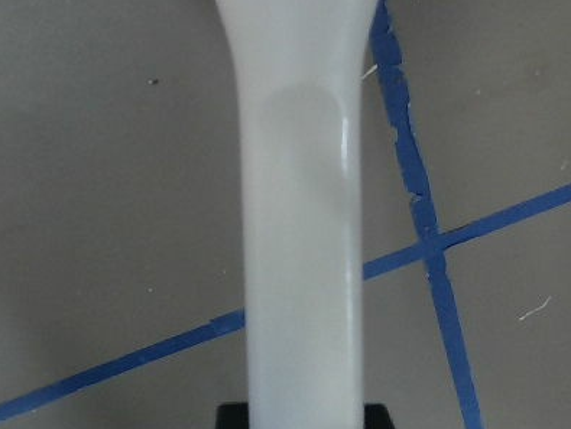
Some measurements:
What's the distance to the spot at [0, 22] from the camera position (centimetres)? 20.2
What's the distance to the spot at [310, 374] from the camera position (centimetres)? 12.7
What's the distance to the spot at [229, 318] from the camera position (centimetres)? 29.4
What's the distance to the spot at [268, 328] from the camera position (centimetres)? 12.8
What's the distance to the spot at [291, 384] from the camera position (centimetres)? 12.8
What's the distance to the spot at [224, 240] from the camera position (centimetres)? 26.9
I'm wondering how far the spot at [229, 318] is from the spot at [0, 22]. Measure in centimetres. 15.3
